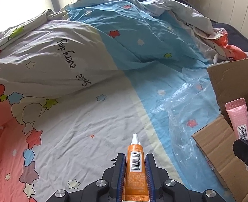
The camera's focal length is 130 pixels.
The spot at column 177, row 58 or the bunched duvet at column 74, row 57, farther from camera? The spot at column 177, row 58
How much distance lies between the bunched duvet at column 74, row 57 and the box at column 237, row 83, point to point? 45.1 cm
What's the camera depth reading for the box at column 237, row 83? 21.0 cm
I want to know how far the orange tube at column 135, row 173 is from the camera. 9.5 cm
